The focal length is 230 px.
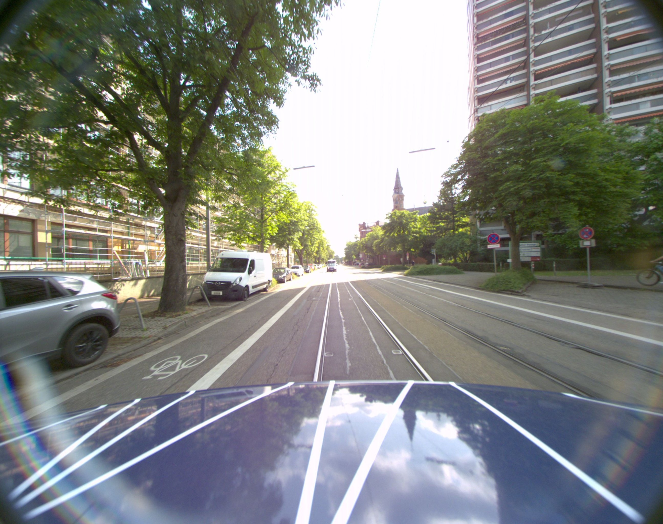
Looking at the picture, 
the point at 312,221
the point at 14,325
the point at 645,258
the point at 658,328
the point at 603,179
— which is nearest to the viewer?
the point at 14,325

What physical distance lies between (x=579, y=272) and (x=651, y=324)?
59.8 ft

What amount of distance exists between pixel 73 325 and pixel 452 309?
9590mm

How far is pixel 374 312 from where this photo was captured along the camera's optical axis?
8.08m

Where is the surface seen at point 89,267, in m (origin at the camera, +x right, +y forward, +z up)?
(-18.04, 17.26, -0.21)

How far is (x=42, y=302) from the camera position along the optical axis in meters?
3.59

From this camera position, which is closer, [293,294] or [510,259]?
[293,294]

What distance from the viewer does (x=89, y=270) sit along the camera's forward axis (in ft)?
56.6

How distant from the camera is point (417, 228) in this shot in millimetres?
40376

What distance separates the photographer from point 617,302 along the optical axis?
8.52 m

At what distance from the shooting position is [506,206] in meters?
12.3

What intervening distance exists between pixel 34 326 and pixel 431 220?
1685 inches

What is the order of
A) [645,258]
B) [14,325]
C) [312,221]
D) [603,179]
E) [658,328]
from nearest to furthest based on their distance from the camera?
[14,325], [658,328], [603,179], [645,258], [312,221]

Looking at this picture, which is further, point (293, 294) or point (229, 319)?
point (293, 294)

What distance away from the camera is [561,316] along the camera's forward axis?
7.03 meters

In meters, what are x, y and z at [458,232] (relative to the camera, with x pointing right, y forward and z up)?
(19.65, 36.42, 4.98)

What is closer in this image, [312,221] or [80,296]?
[80,296]

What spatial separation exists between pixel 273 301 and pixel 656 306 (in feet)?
45.4

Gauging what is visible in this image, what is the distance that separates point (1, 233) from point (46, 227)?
2.00 m

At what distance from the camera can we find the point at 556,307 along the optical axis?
326 inches

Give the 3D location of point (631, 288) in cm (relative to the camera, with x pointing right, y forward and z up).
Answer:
(1351, 1054, -108)

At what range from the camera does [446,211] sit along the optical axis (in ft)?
121

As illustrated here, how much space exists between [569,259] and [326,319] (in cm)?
2393
